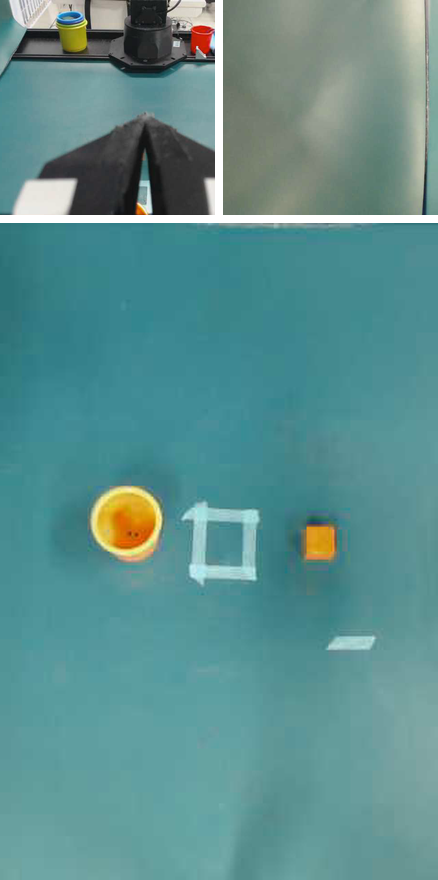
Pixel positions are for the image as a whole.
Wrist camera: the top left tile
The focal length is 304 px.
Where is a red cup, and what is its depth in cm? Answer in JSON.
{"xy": [201, 37], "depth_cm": 88.7}
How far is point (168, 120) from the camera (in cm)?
62.3
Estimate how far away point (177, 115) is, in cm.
64.1
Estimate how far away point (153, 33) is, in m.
0.764
